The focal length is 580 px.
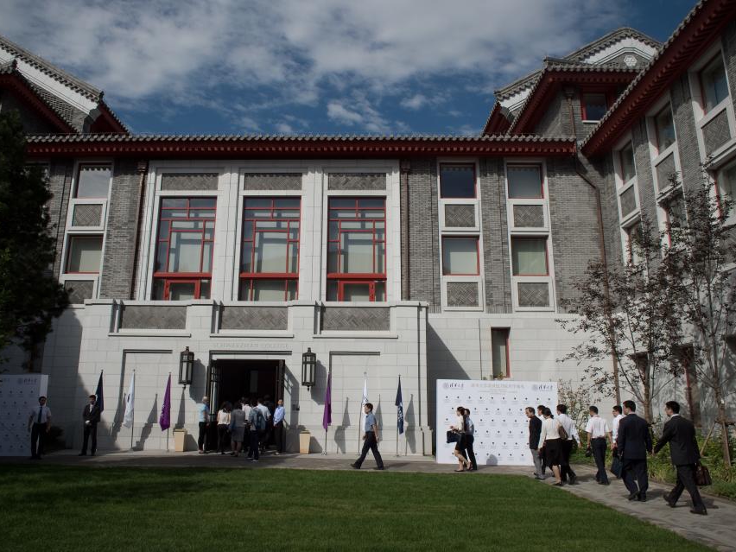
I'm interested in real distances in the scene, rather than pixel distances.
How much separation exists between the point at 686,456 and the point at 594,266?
8951mm

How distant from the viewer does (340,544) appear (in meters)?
6.90

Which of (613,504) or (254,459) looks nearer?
(613,504)

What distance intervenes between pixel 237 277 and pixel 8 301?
738 centimetres

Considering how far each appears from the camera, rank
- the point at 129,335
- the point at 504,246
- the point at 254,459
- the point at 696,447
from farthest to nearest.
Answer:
the point at 504,246
the point at 129,335
the point at 254,459
the point at 696,447

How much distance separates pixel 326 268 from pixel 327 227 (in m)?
1.58

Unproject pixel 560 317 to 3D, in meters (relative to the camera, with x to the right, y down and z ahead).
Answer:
(6.72, 1.45, 20.38)

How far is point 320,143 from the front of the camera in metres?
21.1

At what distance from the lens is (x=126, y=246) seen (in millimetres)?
20915

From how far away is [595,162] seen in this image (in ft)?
72.0

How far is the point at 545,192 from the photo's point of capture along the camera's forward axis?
2186cm

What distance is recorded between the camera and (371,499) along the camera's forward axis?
9817 millimetres

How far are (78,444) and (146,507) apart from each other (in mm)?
10558

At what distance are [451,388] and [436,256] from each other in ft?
20.9

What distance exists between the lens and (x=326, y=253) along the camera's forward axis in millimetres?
20752

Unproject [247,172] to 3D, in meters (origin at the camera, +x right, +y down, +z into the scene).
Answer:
(-4.53, -3.89, 21.59)

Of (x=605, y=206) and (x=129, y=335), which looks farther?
(x=605, y=206)

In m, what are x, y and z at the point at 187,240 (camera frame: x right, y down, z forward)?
(-6.63, -1.30, 21.12)

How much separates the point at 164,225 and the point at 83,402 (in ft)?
23.2

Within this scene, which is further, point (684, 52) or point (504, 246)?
point (504, 246)

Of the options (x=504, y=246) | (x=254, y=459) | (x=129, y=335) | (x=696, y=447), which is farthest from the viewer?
(x=504, y=246)

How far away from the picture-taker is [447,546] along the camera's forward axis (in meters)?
6.96

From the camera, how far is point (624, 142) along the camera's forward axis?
20207 mm
